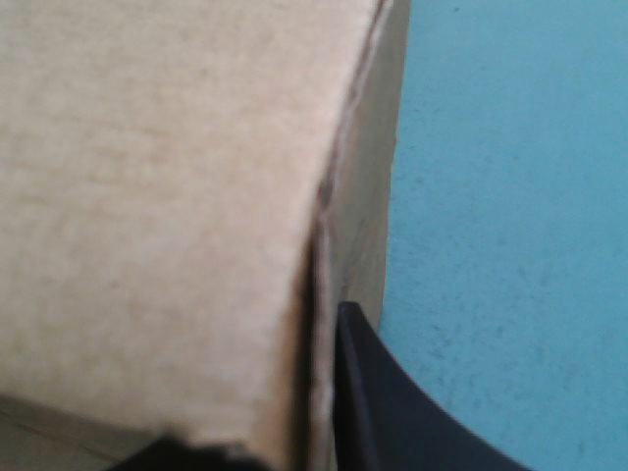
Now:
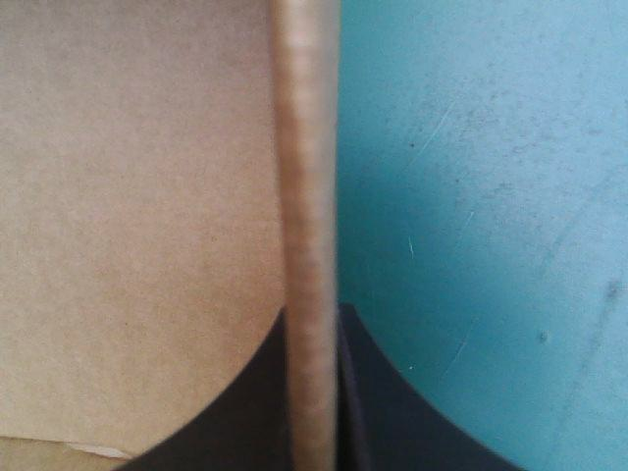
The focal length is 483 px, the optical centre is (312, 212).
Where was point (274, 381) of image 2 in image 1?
on the gripper
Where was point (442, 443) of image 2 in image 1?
on the gripper
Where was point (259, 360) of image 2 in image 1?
on the gripper
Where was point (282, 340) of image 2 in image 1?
on the gripper
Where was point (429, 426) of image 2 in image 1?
on the gripper
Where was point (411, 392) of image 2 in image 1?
on the gripper
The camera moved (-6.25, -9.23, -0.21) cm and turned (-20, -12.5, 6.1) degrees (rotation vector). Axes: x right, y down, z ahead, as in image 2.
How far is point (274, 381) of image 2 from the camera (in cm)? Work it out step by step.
Match in image 1: it moves with the camera, so can't triangulate
Estimated depth ≈ 8.3 cm
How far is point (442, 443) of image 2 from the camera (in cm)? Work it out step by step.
Match in image 1: it moves with the camera, so can't triangulate
Estimated depth ≈ 6.6 cm
